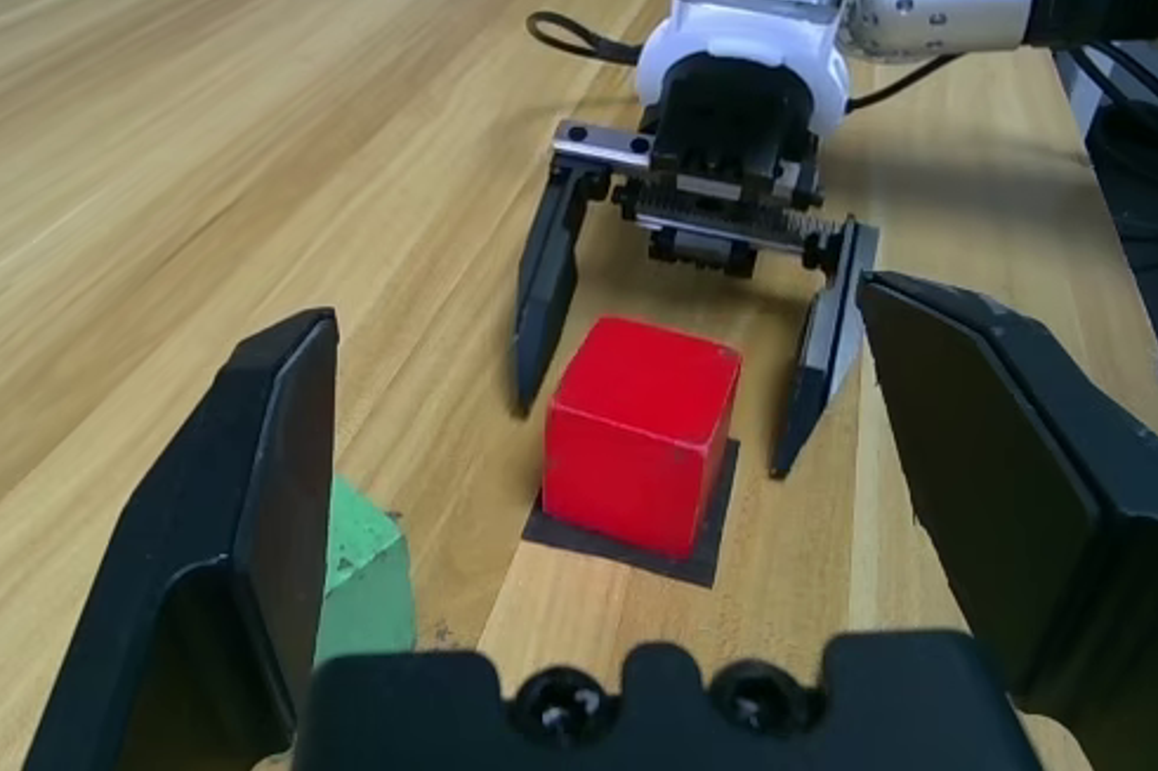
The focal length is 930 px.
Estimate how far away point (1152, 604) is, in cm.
7.5
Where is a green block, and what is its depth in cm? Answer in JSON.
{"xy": [369, 588], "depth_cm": 19.2}
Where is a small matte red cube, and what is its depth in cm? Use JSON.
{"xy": [640, 411], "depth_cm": 22.1}
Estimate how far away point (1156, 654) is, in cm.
7.5
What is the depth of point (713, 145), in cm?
26.1
